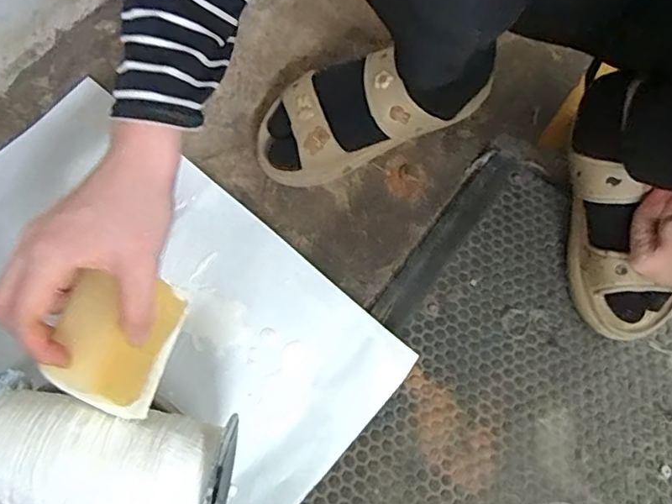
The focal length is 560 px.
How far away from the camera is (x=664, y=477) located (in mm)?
494

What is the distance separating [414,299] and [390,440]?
13.2cm

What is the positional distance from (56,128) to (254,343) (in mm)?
305

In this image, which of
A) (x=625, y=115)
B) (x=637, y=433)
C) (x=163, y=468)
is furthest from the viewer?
(x=637, y=433)

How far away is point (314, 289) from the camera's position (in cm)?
52.7

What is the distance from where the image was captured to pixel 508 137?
61.0cm

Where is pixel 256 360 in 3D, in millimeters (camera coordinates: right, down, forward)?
(-72, 99, 509)

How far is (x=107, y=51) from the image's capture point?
609 mm

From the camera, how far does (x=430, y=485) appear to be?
18.82 inches

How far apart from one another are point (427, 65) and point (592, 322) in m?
0.28

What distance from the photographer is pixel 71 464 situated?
1.146 feet

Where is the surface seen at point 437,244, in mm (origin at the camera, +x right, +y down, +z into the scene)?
(102, -7, 564)

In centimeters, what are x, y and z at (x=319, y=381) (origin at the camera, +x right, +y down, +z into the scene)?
(-1.5, 11.7, 50.2)

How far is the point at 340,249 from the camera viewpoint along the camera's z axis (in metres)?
0.56

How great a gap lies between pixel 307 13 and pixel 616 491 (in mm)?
586

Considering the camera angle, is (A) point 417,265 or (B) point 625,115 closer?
(B) point 625,115

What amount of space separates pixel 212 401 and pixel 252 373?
4.2 centimetres

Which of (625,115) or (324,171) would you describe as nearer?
(625,115)

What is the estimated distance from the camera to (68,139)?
569 millimetres

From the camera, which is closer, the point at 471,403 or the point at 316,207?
the point at 471,403

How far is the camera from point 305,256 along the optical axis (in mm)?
546

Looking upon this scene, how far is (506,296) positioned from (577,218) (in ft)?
0.35

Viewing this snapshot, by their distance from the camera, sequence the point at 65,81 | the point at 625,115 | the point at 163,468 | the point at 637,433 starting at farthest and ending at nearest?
the point at 65,81, the point at 637,433, the point at 625,115, the point at 163,468
